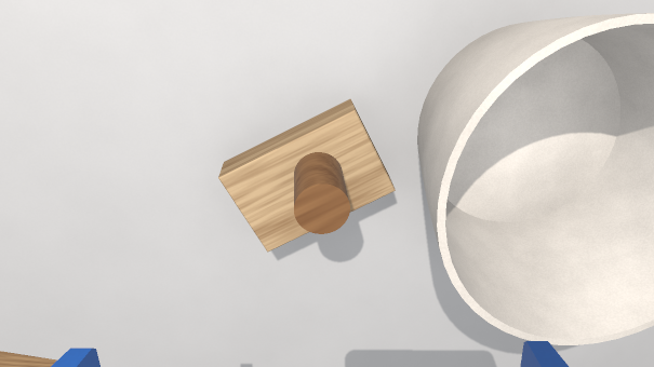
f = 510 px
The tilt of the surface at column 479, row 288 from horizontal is 83°.
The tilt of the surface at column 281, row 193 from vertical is 90°.
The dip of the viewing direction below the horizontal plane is 66°.
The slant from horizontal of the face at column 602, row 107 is 0°.
